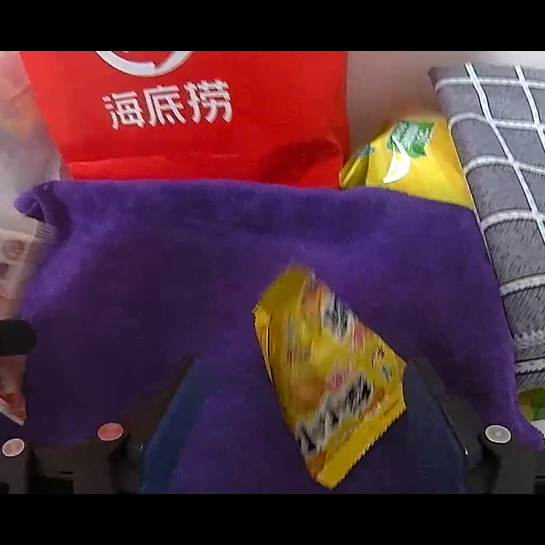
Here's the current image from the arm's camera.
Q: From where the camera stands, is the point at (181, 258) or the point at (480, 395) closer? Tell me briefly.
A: The point at (480, 395) is closer.
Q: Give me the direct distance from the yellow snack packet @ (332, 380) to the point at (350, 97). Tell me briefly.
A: It's about 9.8 inches.
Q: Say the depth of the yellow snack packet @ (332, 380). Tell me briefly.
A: 5.3 inches from the camera.
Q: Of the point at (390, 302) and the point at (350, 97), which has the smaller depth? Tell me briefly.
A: the point at (390, 302)
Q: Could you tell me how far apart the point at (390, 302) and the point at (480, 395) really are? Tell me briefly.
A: Roughly 3.0 inches.
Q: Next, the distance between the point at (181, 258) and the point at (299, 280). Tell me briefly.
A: About 4.7 inches apart.
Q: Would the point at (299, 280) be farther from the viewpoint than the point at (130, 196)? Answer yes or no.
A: No
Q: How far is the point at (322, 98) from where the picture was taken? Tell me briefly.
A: Somewhere near 7.3 inches.
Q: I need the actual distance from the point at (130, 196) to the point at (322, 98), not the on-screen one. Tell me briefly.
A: Around 6.0 inches.
